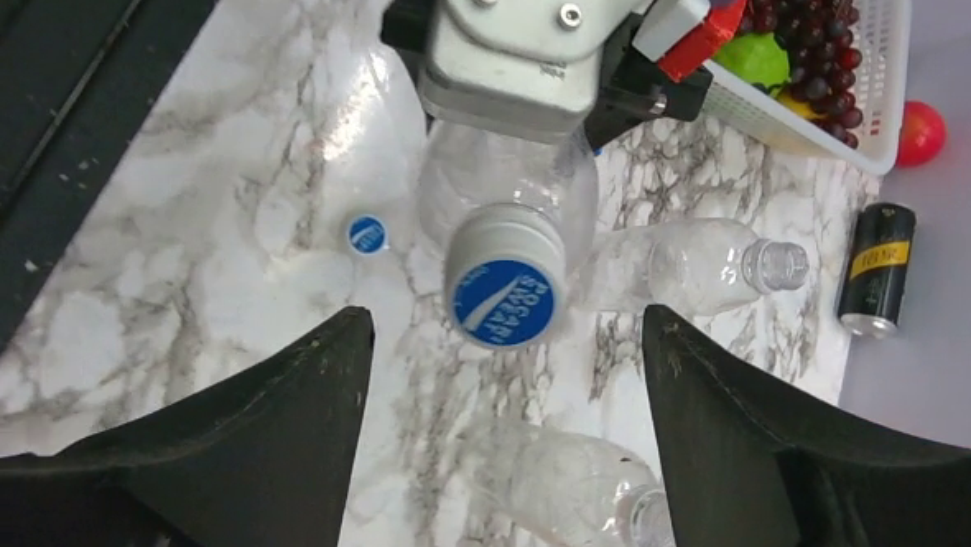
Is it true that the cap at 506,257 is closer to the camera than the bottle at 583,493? yes
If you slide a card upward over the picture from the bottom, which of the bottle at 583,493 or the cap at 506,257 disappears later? the cap
